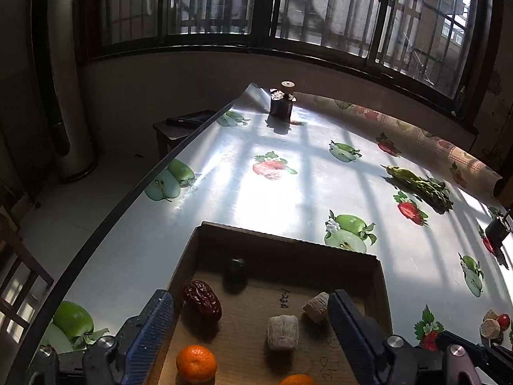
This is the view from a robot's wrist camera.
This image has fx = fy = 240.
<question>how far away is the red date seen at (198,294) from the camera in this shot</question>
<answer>20.3 cm</answer>
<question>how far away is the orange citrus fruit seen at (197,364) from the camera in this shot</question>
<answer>15.9 cm</answer>
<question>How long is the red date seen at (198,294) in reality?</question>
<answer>4.3 cm</answer>
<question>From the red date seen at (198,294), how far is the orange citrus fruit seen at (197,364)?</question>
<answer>6.4 cm</answer>
